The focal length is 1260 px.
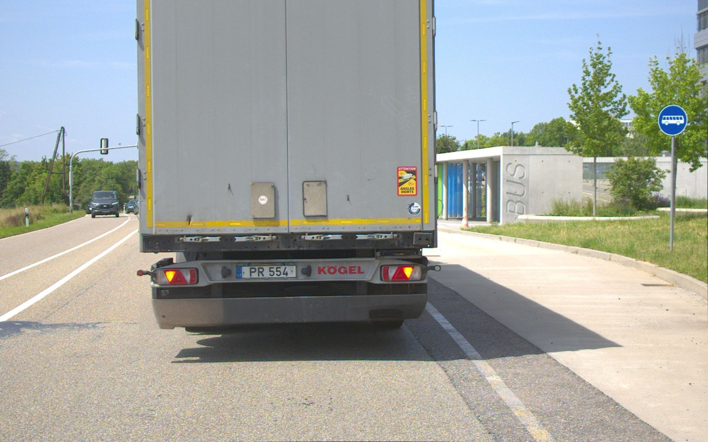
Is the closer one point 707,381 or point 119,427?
point 119,427

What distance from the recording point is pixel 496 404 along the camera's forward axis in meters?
9.06

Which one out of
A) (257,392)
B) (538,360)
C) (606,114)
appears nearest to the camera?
(257,392)

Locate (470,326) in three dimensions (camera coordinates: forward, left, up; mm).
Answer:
(13911, -1308, -1200)

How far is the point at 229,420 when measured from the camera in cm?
839

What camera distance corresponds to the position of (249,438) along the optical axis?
7.83 m

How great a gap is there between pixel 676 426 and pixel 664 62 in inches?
1112

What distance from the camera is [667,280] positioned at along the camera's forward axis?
2125cm

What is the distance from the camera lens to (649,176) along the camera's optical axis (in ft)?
185

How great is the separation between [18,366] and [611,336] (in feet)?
19.6

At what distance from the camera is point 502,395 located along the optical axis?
9.45 m

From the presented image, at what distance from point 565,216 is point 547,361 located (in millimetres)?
32434

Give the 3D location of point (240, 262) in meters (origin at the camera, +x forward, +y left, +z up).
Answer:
(12.86, 1.13, -0.46)

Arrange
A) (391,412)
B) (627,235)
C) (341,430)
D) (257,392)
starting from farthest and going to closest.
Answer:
(627,235), (257,392), (391,412), (341,430)

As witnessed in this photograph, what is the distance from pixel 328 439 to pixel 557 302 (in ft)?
31.4

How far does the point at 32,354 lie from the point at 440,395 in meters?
4.26

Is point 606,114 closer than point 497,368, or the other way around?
point 497,368

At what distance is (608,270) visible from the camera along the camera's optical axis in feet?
76.0

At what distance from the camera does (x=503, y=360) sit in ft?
36.7

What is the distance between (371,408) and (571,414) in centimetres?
136

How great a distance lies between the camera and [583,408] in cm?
890

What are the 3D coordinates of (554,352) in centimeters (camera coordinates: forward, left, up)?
(1172, -188, -125)
